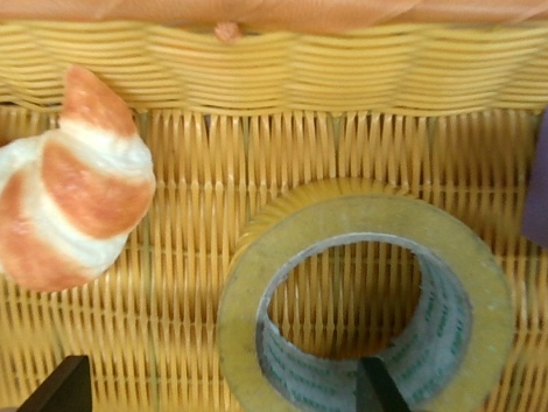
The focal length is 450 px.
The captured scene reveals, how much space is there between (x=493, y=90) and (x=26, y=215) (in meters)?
0.19

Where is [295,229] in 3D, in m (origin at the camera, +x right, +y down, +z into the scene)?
(0.008, 0.009, 0.165)

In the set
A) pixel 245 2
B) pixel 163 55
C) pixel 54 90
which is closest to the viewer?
pixel 245 2

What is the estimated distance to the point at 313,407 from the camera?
7.43 inches

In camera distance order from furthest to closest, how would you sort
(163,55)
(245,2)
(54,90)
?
(54,90) → (163,55) → (245,2)

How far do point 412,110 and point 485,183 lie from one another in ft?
0.16

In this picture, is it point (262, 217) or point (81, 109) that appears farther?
point (262, 217)

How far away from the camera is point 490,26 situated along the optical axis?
5.81 inches

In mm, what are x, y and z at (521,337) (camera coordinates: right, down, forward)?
(120, 64, 224)

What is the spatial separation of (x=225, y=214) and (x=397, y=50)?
0.10 m

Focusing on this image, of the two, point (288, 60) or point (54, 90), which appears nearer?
point (288, 60)

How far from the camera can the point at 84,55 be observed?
0.16m

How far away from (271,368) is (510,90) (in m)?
0.15

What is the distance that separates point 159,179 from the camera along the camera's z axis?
209 mm

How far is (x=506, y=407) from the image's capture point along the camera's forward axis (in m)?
0.23

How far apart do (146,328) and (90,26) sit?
0.14 m

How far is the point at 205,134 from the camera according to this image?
20.7 centimetres

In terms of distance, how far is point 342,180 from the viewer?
0.645ft

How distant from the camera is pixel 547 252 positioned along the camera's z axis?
21.7cm

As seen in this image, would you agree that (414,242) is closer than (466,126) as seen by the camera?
Yes

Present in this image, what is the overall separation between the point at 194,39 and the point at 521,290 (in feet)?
0.61

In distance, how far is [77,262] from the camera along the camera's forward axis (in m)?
0.17

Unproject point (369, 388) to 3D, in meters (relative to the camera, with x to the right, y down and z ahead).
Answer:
(0.028, 0.054, 0.135)
